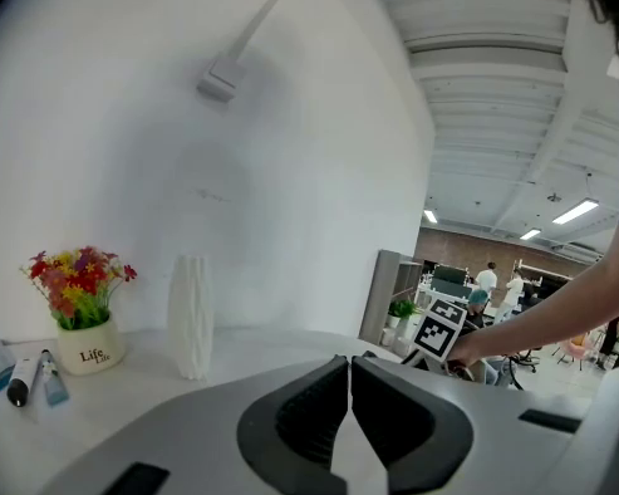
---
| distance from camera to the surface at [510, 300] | 230 centimeters |
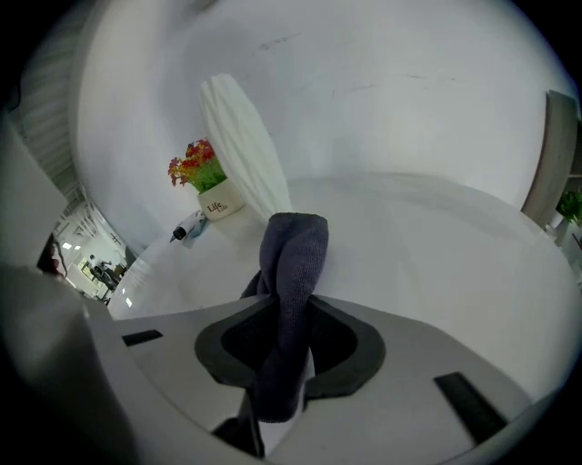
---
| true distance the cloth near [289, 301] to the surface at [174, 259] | 33 centimeters |
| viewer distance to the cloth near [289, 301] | 10 centimeters |
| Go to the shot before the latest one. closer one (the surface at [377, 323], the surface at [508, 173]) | The surface at [377, 323] |
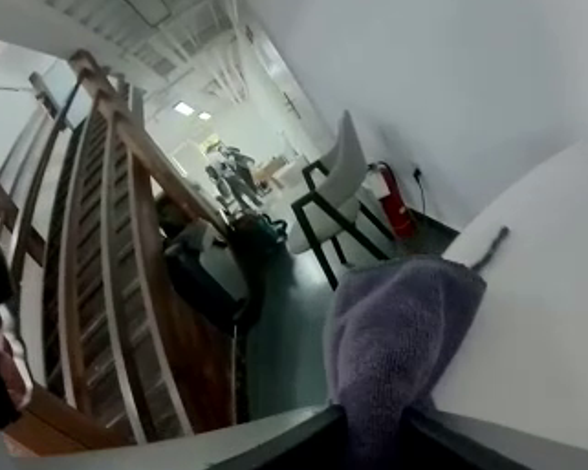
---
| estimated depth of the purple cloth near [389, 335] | 9 centimeters |
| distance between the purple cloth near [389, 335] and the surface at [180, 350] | 138 centimeters |
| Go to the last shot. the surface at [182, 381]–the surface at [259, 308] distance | 92 centimeters |
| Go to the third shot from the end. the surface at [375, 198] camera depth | 95 centimeters |
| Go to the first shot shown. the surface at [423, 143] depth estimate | 141 centimeters |
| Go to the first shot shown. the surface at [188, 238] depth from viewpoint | 40 centimeters |
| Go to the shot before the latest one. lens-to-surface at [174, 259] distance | 27 centimeters |
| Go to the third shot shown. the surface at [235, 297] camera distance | 189 centimeters |
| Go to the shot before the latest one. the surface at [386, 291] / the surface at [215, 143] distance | 22 centimeters |
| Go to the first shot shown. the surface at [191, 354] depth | 26 centimeters |
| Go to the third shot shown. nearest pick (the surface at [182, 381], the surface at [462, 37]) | The surface at [462, 37] |
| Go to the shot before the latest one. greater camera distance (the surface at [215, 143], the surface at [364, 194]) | The surface at [364, 194] |
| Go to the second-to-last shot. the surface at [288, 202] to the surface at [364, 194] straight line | 12 centimeters |
